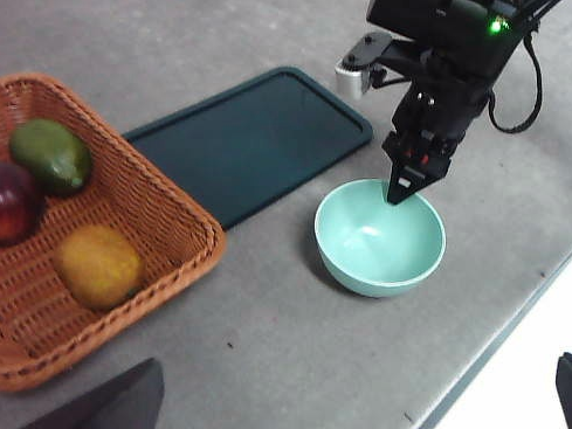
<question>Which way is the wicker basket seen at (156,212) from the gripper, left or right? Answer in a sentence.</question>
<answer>To center on the wicker basket seen at (156,212), the arm must translate left.</answer>
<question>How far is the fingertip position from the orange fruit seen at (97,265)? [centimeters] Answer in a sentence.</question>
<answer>The straight-line distance between the gripper tips and the orange fruit seen at (97,265) is 34.8 centimeters.</answer>
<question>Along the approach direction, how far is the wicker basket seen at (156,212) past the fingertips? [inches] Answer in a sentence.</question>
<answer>The gripper's remaining advance to be level with the wicker basket seen at (156,212) is 13.3 inches.</answer>
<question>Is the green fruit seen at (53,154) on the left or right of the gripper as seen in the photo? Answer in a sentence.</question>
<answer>To line up with the green fruit seen at (53,154), the gripper must shift left.</answer>
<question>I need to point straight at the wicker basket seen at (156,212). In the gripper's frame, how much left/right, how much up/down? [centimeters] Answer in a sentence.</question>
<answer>The sideways and vertical offset from the gripper's axis to the wicker basket seen at (156,212) is 18.0 centimeters left and 6.6 centimeters down.</answer>
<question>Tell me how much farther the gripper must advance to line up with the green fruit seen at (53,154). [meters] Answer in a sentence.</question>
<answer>The green fruit seen at (53,154) lies ahead of the gripper tips, along the gripper axis, by 0.352 meters.</answer>
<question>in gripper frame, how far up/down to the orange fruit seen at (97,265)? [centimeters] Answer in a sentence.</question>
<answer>The TCP, moving up or down in the gripper's frame to center on the orange fruit seen at (97,265), needs to go 8.8 centimeters down.</answer>
